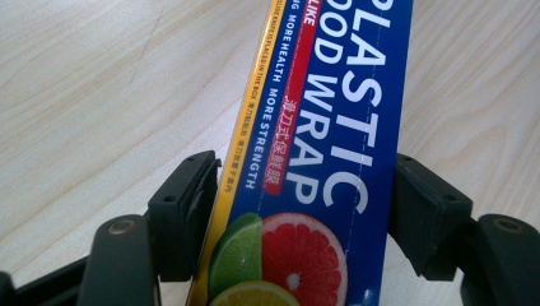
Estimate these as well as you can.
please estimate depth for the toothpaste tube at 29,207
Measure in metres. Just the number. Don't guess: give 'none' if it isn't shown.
none
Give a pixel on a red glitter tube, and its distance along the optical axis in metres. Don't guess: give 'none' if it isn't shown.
none
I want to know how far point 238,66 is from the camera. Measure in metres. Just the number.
0.142
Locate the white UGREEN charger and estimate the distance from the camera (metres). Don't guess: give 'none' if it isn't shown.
none
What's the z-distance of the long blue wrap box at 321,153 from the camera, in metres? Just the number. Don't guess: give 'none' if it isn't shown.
0.082
